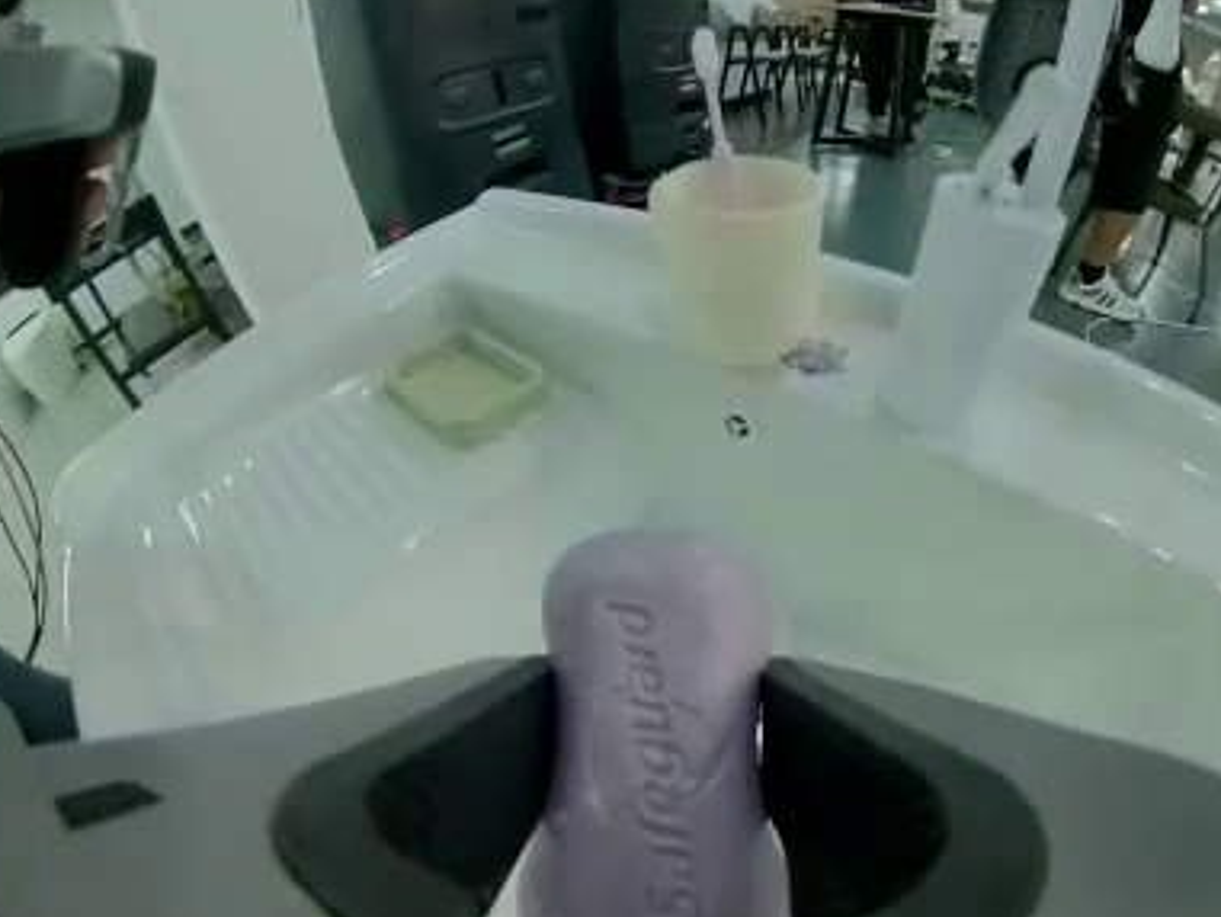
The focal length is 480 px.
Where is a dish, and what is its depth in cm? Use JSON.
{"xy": [466, 383], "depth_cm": 34.0}
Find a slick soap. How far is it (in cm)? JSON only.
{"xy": [652, 713], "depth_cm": 8.1}
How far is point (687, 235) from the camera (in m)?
0.231
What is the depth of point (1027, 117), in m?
0.131
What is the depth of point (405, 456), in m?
0.304
